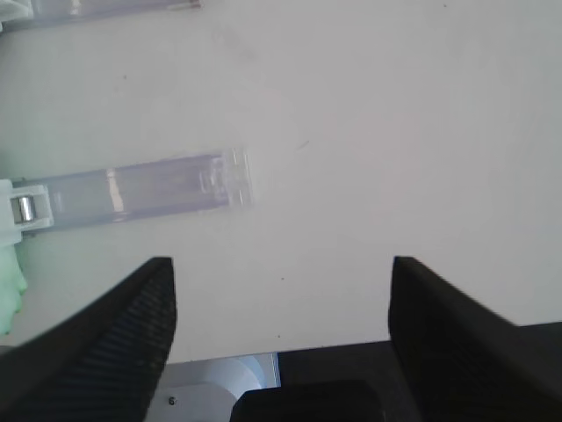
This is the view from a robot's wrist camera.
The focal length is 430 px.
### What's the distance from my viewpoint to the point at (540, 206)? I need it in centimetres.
The depth is 27.0 cm.

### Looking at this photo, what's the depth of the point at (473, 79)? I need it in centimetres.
Looks like 26.4 cm.

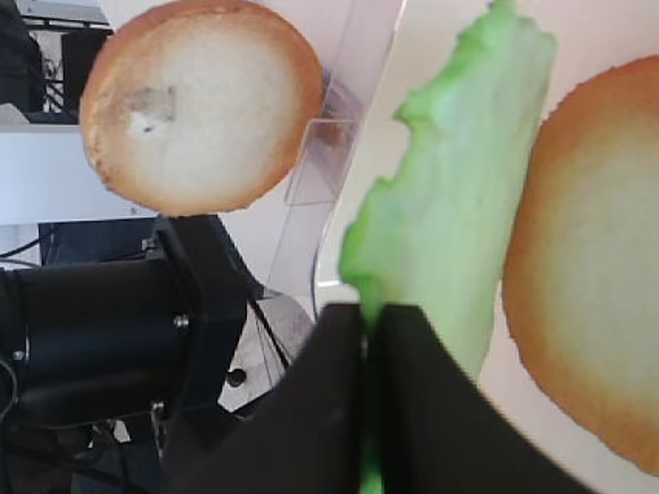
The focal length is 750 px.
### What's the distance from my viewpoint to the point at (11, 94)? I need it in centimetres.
The depth is 238.6 cm.

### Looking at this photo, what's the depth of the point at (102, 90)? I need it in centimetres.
Looks like 27.4 cm.

